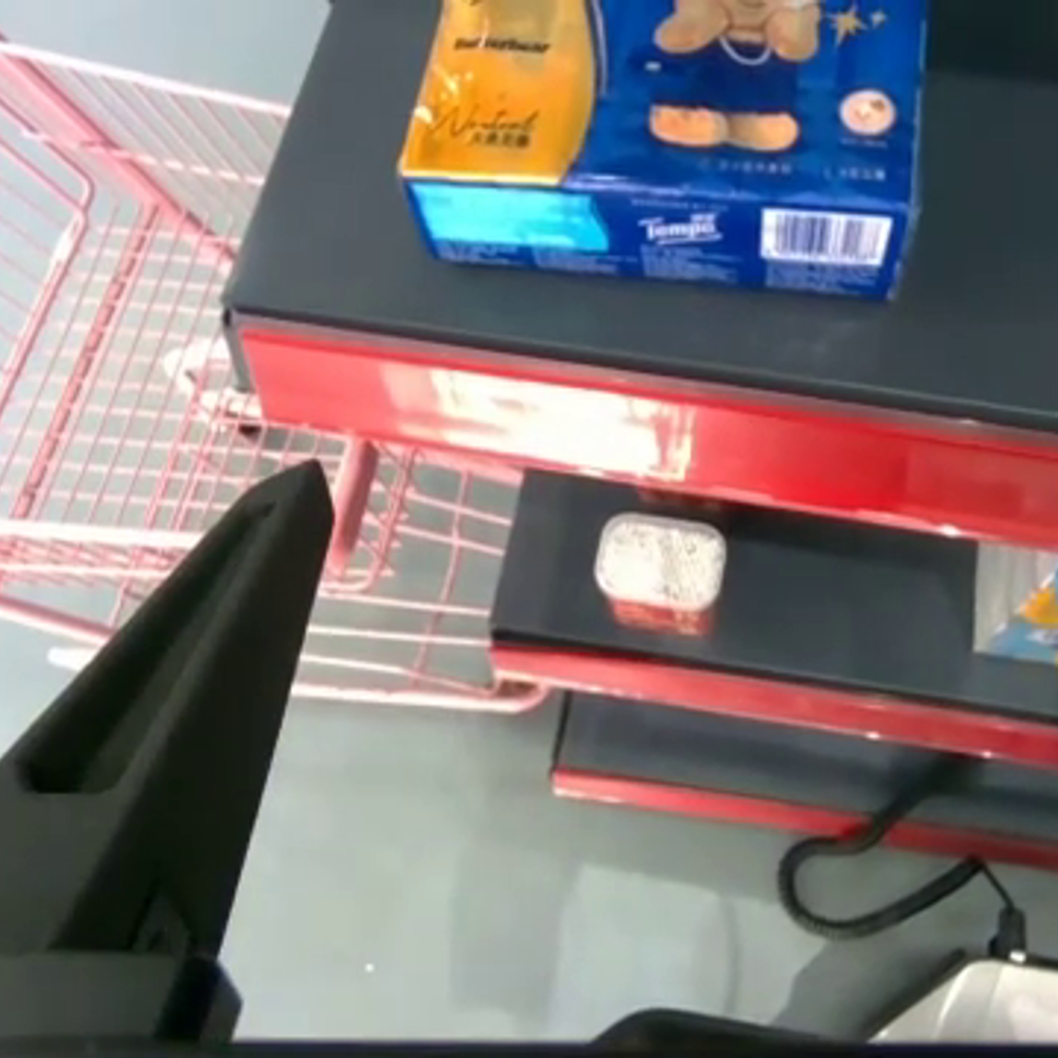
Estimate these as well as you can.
The distance from the camera to the blue printed pack is 60.5 centimetres.
The true width of the small silver packet is 8.6 centimetres.
Between the small silver packet and the blue box, the one closer to the camera is the blue box.
